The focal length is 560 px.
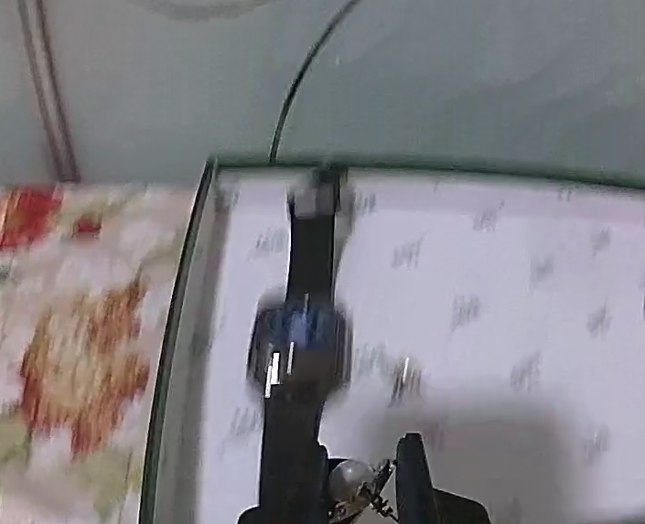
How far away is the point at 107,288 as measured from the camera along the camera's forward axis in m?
0.275

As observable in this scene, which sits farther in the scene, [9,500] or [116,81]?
[116,81]

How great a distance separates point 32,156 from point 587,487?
0.402 m

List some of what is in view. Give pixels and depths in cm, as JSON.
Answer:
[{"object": "green tray", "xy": [165, 365], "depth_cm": 20.0}, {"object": "pearl brooch", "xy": [352, 481], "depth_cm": 12.4}]

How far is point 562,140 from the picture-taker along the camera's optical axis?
1.146 ft

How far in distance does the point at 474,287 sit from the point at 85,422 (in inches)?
7.82

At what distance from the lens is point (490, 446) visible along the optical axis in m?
0.215

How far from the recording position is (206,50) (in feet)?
1.047

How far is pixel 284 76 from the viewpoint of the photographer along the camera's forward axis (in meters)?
0.331

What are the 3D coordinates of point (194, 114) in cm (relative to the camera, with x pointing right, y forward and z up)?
(-8.3, 35.0, 9.6)

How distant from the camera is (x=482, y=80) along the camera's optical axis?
32.6 cm

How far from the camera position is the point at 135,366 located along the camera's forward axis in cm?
24.0

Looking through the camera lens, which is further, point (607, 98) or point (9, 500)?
point (607, 98)

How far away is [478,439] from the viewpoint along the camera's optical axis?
217mm

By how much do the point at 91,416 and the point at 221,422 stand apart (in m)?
0.059

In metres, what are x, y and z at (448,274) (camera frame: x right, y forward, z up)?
(0.066, 0.287, -0.006)

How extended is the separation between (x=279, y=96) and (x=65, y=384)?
211 mm

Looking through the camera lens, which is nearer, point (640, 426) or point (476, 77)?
point (640, 426)
